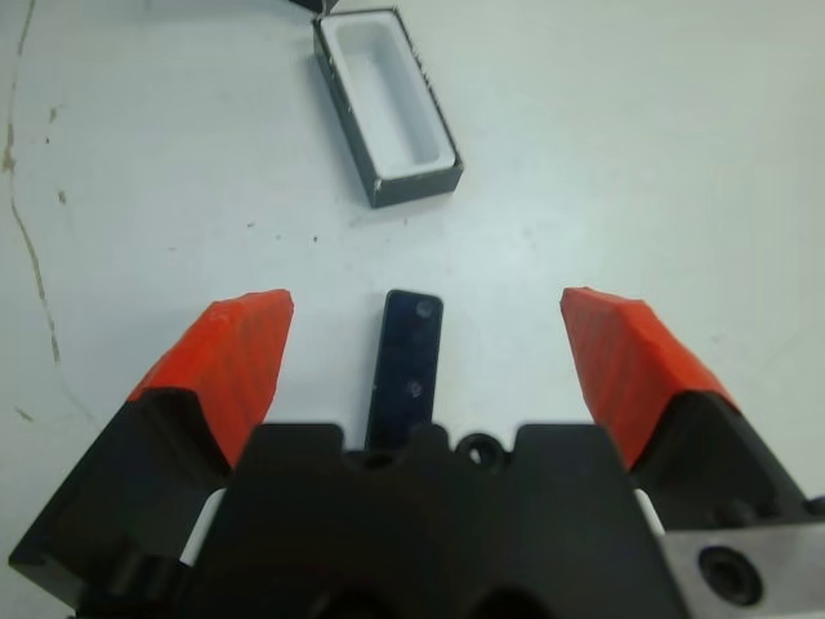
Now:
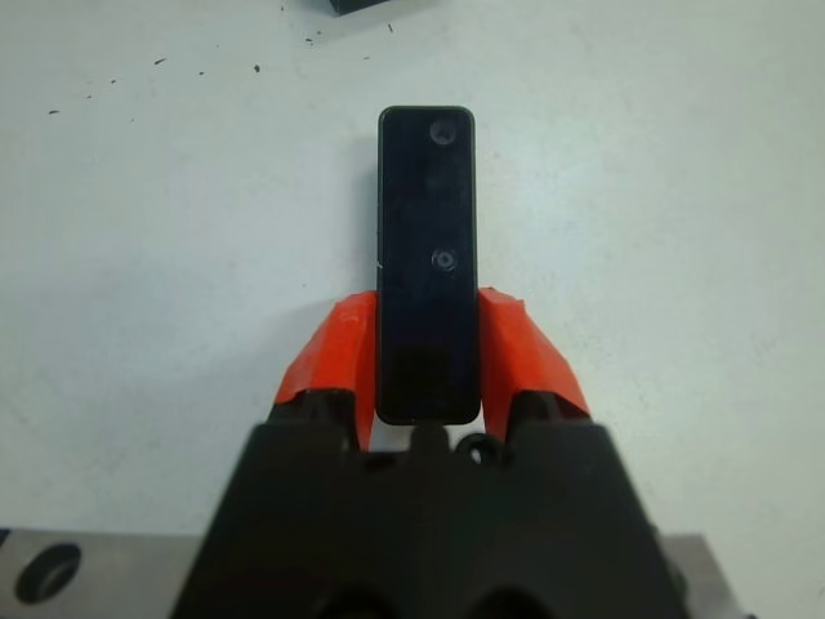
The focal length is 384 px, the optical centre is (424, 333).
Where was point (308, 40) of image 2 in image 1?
[351, 224]
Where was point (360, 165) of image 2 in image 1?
[372, 310]
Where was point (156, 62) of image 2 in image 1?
[249, 225]
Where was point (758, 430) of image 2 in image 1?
hidden
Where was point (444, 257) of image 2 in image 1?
[415, 386]
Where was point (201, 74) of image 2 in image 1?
[278, 238]
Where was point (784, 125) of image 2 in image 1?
[661, 311]
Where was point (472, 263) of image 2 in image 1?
[434, 391]
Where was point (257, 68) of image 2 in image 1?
[315, 239]
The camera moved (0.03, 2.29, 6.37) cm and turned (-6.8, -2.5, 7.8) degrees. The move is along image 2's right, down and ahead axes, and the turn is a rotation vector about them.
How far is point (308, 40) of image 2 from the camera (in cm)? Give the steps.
In image 1: (351, 224)
Lens distortion: small
With the camera's turn undone = (351, 224) rotated by (6.8, 2.5, -7.8) degrees = (348, 184)
Shift in y = 184 − 40 = 144 px
Pixels from centre = 184 − 333 = -149 px
Depth = (focal length × move down − pixels from centre × move ahead) / shift = (384 × 2.29 − (-149) × 6.37) / 144 = (879.36 − (-949.13)) / 144 = 1828.49 / 144 = 12.7 cm
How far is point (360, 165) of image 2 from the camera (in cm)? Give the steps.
In image 1: (372, 310)
Lens distortion: small
With the camera's turn undone = (372, 310) rotated by (6.8, 2.5, -7.8) degrees = (383, 270)
Shift in y = 270 − 165 = 105 px
Pixels from centre = 270 − 333 = -63 px
Depth = (focal length × move down − pixels from centre × move ahead) / shift = (384 × 2.29 − (-63) × 6.37) / 105 = (879.36 − (-401.31)) / 105 = 1280.67 / 105 = 12.2 cm
